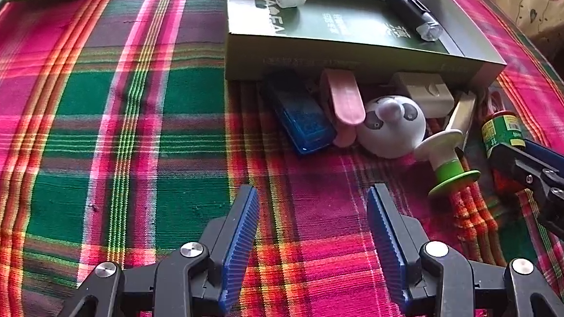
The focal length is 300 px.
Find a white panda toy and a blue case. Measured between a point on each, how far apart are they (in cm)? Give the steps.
White panda toy: at (392, 125), depth ≈ 16.7 cm
Blue case: at (300, 115), depth ≈ 16.0 cm
Difference in the image plane ≈ 5.3 cm
Depth difference = 16.7 - 16.0 = 0.7 cm
Total distance = sqrt(difference in the image plane^2 + depth difference^2) = sqrt(5.3^2 + 0.7^2) = 5.3 cm
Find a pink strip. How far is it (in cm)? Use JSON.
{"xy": [346, 103], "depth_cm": 16.4}
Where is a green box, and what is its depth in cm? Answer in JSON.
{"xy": [351, 57], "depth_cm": 18.3}
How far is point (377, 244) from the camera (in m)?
0.098
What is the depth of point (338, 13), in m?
0.261
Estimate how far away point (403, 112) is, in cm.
17.1
